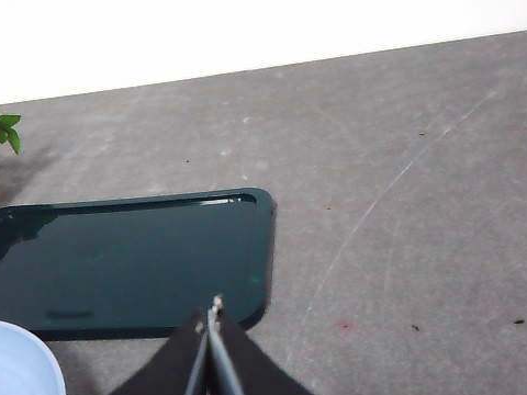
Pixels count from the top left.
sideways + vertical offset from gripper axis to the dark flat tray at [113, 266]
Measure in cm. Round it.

7cm to the left / 9cm down.

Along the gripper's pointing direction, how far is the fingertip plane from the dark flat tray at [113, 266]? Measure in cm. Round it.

23cm.

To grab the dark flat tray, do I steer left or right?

Left.

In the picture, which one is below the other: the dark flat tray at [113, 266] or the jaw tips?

The jaw tips.

